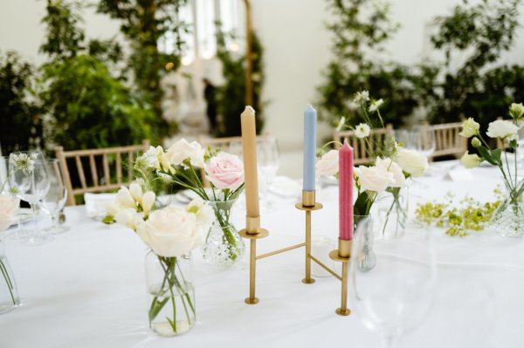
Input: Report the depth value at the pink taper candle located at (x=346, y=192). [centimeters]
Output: 89.6
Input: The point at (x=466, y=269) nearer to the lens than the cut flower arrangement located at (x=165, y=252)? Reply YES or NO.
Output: NO
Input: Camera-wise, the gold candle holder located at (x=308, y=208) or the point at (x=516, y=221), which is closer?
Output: gold candle holder located at (x=308, y=208)
